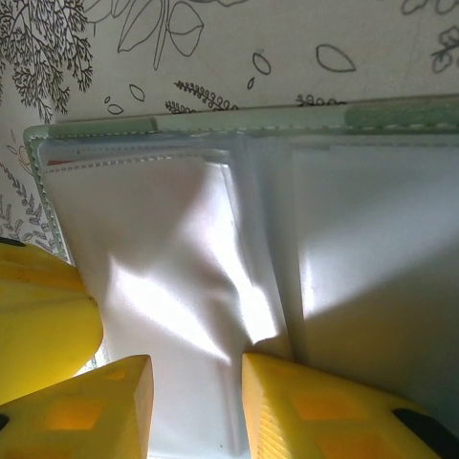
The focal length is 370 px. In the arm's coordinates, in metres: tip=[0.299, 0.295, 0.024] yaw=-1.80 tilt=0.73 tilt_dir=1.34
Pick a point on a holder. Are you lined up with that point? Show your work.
Holder: at (202, 122)
Spot straight below the gripper: (213, 359)
Offset right in the picture ≈ -0.007 m
Offset up in the picture ≈ 0.059 m
Picture right, in the arm's axes = (cos(yaw), sin(yaw)) = (cos(-1.80), sin(-1.80)) = (-0.227, -0.974)
Picture up, in the arm's axes = (-sin(yaw), cos(yaw)) = (0.974, -0.227)
Move = offset right × picture right + offset up × picture up = -0.007 × (-0.227, -0.974) + 0.059 × (0.974, -0.227) = (0.059, -0.007) m
Goal = tip + move = (0.299, 0.295) + (0.059, -0.007) = (0.358, 0.288) m
Distance to move = √(0.059² + (-0.007)²) = 0.059 m
Lined up (within 0.02 m)? 0.059 ≥ 0.02, so no
